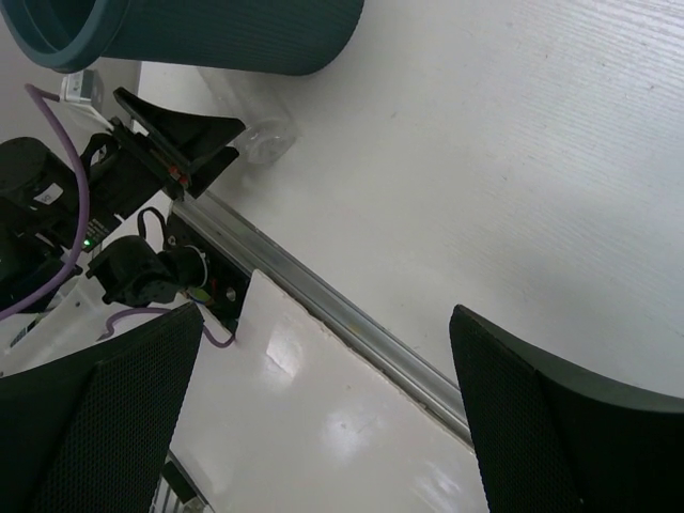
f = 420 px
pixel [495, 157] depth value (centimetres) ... 36
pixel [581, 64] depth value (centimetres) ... 31
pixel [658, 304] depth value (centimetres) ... 30
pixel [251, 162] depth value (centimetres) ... 54
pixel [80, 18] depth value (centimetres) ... 34
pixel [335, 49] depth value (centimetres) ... 42
